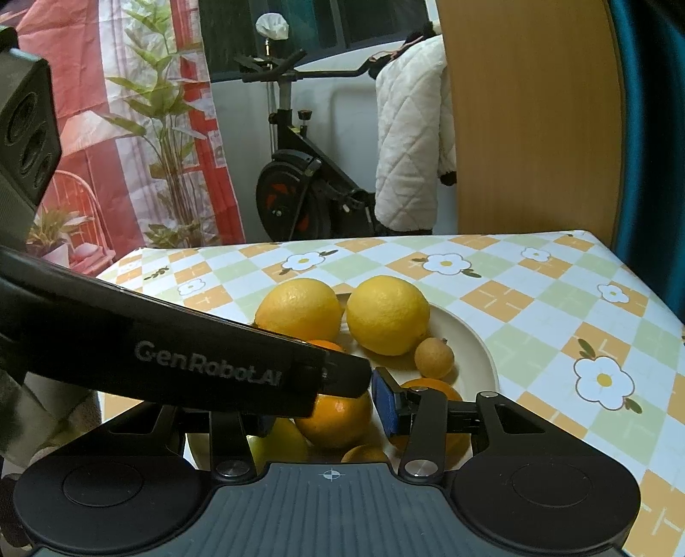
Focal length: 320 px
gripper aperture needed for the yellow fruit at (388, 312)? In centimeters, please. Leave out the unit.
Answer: 5.8
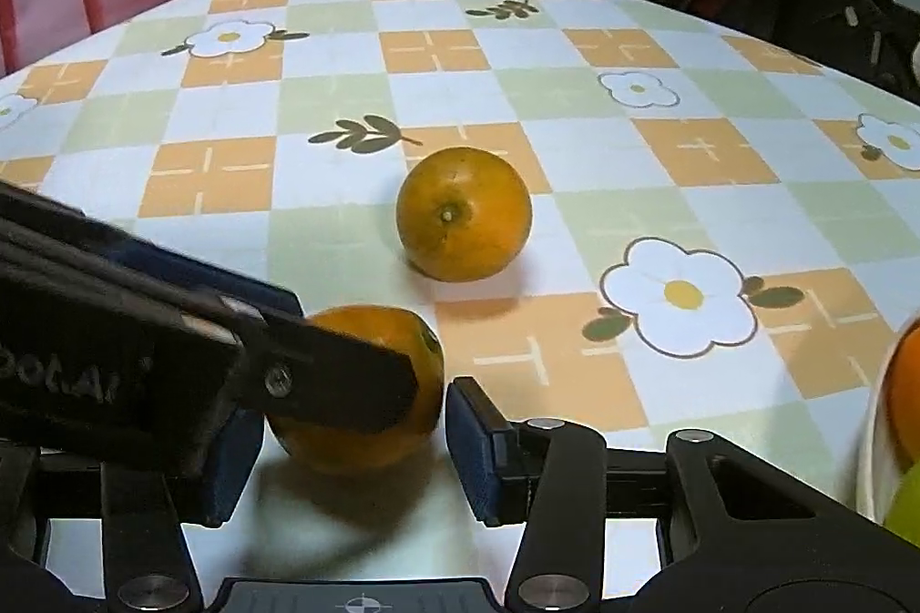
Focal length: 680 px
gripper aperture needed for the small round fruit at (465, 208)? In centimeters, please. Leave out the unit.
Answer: 4.2
